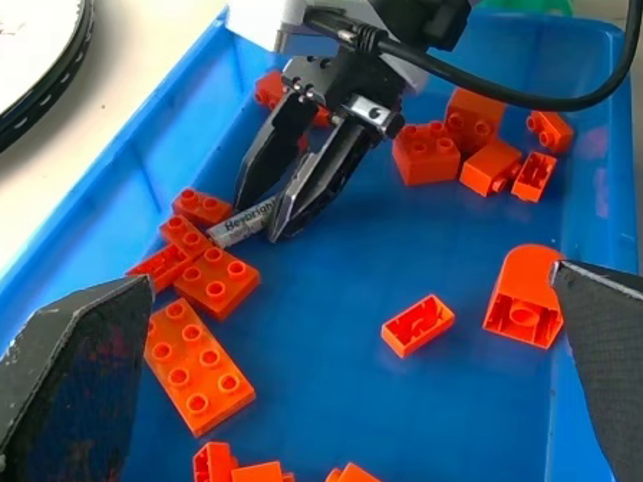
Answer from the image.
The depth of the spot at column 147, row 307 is 3.8 inches.
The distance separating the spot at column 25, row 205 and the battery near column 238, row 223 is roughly 5.1 inches.
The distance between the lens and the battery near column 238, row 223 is 11.4 inches.
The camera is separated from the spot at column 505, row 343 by 9.9 inches.
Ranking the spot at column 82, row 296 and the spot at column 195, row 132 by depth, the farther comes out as the spot at column 195, row 132.
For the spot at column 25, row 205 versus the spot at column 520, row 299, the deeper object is the spot at column 25, row 205.
